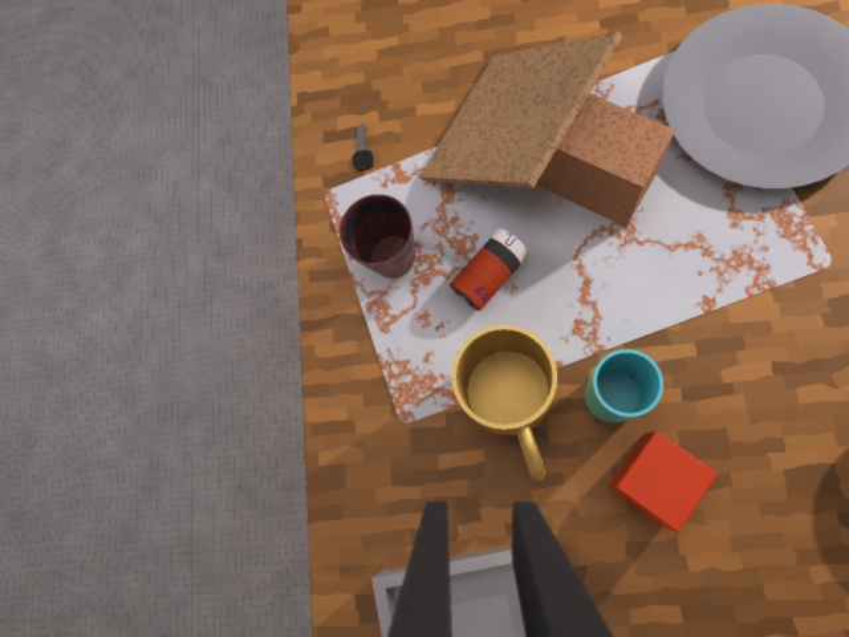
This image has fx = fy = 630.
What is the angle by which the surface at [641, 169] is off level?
1°

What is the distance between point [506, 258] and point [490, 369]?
89 mm

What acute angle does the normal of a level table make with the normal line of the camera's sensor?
16°

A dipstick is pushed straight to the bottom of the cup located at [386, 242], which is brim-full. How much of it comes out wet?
64 mm

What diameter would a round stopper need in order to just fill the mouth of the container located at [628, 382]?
40 mm

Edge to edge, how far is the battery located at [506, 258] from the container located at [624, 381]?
98 mm

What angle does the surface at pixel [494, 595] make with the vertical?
90°

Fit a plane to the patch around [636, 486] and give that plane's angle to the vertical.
90°

